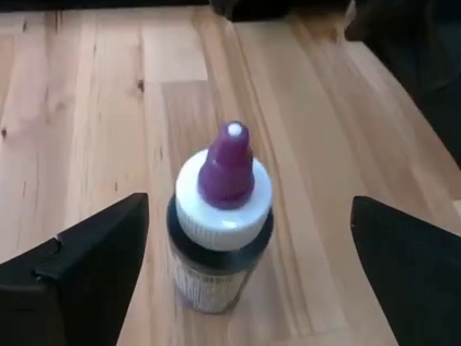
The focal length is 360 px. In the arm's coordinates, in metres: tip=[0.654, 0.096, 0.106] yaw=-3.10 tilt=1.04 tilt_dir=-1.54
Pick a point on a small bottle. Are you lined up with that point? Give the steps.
Small bottle: at (221, 230)
Spot straight below the gripper: (257, 213)
Error right in the image ≈ -0.011 m
Error up in the image ≈ -0.012 m
Image right, in the arm's axes = (cos(yaw), sin(yaw)) = (cos(-3.10), sin(-3.10)) = (-0.999, -0.042)
Image up, in the arm's axes = (-sin(yaw), cos(yaw)) = (0.042, -0.999)
Move = error right * image right + error up * image up = -0.011 * (-0.999, -0.042) + (-0.012) * (0.042, -0.999) = (0.010, 0.012) m
Target = tip + move = (0.654, 0.096) + (0.010, 0.012) = (0.664, 0.108) m
Length of the move = sqrt(0.010^2 + 0.012^2) = 0.016 m
Lined up (within 0.02 m)? 0.016 < 0.02, so yes
